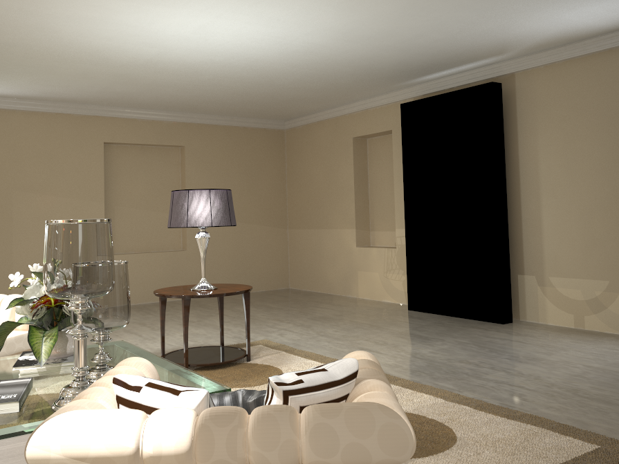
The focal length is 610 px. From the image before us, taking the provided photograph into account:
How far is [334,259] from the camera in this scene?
781cm

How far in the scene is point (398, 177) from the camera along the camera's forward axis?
6804 mm

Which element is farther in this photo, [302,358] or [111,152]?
[111,152]

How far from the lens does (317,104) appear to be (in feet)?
24.4

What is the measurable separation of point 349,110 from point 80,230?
5555mm

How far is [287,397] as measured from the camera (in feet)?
4.80

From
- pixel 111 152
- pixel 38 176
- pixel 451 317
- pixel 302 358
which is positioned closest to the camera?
pixel 302 358

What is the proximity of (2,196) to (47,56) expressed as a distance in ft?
7.33

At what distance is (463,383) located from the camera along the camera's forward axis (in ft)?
11.8

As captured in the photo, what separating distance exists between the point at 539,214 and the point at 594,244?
547 millimetres

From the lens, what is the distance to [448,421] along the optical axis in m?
2.92

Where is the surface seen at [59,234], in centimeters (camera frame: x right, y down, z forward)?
(-89, 1, 218)

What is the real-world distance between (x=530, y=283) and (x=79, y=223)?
171 inches

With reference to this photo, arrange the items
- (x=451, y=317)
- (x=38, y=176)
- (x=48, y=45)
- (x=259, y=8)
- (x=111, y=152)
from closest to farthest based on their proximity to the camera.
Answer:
(x=259, y=8) → (x=48, y=45) → (x=451, y=317) → (x=38, y=176) → (x=111, y=152)

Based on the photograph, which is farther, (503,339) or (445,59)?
(445,59)

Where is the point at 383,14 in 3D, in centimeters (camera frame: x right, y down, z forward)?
(51, -150, 415)

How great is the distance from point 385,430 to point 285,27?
3575mm

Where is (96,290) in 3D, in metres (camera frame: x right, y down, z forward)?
(-0.77, 0.21, 2.22)

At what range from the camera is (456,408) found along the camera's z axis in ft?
10.2

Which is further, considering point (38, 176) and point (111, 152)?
point (111, 152)

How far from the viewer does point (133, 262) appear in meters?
7.38

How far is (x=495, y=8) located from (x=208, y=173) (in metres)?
4.70

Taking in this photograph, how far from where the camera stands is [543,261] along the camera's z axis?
17.7 feet
